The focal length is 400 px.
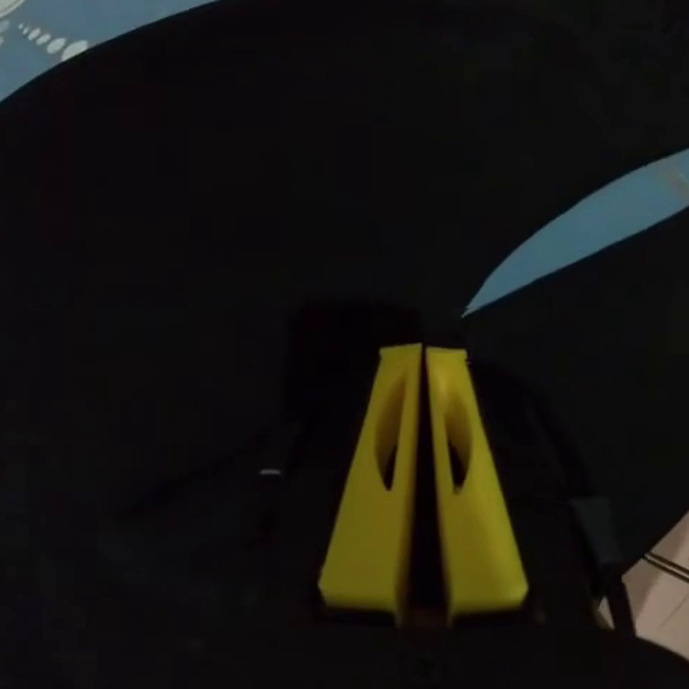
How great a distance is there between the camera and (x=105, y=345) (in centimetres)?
18.1

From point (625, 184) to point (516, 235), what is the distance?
0.126 m

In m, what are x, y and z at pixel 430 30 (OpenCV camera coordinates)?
(0.051, -0.227, 0.237)

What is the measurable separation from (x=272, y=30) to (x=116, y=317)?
7.76 inches

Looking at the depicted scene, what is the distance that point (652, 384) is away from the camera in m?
0.235

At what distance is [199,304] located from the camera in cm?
19.3

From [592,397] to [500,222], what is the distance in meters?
0.129

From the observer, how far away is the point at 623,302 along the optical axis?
0.771 feet

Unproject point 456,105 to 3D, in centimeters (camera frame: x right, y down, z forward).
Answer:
(6.8, -16.0, 23.4)

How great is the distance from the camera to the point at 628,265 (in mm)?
237

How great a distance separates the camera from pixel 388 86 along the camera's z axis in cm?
22.9

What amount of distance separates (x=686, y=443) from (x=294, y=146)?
35.8cm

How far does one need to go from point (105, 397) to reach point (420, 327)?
0.163 metres

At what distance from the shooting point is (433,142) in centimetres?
23.0

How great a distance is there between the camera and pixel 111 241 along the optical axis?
0.626 ft

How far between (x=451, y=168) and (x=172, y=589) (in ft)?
0.916

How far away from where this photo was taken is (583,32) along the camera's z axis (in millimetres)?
259

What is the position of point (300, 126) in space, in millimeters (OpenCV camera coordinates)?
(-30, -126, 218)
